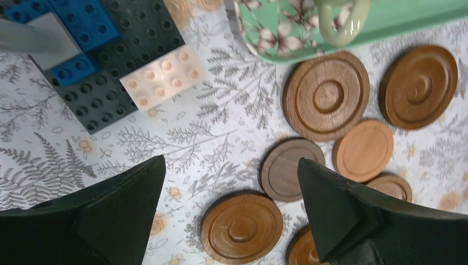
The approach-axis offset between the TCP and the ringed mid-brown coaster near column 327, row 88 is 5.7 in.
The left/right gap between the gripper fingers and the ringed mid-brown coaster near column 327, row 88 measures 4.4 in to the right.
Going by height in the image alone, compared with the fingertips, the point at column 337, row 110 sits higher.
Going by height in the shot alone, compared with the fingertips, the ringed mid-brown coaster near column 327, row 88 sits higher.
